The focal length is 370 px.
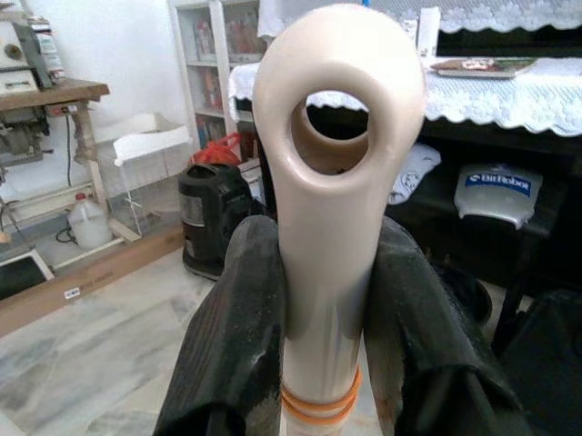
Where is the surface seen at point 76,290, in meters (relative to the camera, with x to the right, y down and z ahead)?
(-0.769, 0.257, 1.311)

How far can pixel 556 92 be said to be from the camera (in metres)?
0.759

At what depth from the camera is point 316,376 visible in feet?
0.306

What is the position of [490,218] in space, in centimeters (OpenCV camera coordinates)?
(44.9, 0.1, 84.4)

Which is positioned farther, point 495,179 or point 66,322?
point 66,322

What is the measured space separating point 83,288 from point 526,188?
55.89 inches

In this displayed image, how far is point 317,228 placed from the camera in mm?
68

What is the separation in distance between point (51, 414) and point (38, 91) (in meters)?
0.965

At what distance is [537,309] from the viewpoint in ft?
2.835

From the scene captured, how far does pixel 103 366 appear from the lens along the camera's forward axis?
1.053 meters

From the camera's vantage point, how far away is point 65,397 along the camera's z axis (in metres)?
0.977

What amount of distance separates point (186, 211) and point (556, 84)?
1087 millimetres

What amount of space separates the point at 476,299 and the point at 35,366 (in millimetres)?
1215

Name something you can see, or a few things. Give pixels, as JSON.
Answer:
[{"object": "cream broom handle", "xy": [331, 182]}]

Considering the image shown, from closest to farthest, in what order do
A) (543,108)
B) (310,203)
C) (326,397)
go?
(310,203) → (326,397) → (543,108)

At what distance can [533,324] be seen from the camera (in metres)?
0.834

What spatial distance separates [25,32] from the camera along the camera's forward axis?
1176 mm
